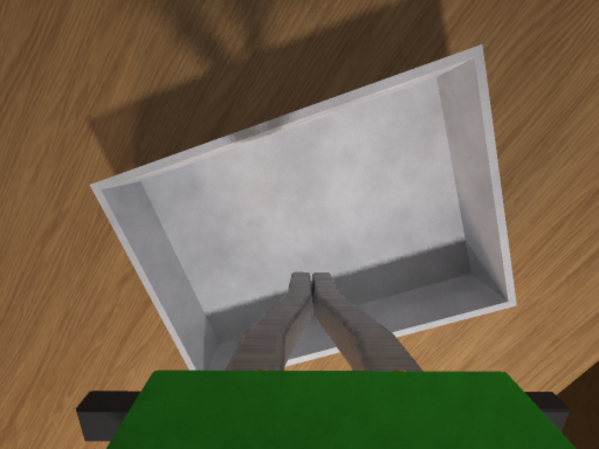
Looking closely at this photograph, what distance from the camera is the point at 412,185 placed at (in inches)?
9.02

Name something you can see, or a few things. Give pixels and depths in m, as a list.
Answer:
- bin (326, 208): 0.236 m

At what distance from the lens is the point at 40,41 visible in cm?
20.6

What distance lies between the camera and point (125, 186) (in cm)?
21.1

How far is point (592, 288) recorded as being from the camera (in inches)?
10.10

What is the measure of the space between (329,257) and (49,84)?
266 mm

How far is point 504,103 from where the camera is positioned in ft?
0.702

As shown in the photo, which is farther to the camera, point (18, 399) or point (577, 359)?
point (18, 399)

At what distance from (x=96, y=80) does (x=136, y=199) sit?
97mm

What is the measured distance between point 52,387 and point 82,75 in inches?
12.66

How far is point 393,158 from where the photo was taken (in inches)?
8.79

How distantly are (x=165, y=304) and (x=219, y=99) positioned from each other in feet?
0.546

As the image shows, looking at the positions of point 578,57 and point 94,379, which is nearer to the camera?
point 578,57

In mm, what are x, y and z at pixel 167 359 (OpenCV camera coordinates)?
(-137, 141, 285)

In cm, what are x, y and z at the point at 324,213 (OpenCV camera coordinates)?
(2.2, -1.0, 23.7)

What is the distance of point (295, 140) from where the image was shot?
0.220m

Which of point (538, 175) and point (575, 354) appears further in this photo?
point (575, 354)

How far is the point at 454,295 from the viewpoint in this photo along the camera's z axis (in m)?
0.230
